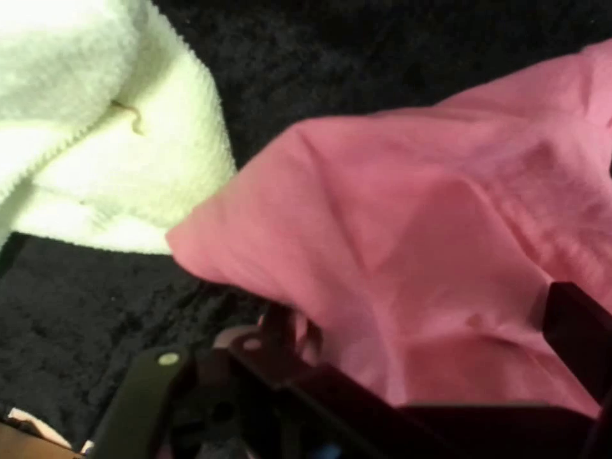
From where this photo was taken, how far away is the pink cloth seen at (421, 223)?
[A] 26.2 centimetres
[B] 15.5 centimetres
B
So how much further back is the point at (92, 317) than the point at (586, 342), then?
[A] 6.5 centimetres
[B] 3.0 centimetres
A
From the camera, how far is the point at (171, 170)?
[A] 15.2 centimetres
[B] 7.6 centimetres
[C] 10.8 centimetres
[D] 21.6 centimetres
A
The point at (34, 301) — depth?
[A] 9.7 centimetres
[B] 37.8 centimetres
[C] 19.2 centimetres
C
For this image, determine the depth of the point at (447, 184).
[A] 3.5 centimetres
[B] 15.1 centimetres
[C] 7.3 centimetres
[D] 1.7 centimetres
B
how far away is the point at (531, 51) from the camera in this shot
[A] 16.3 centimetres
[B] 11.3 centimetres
A
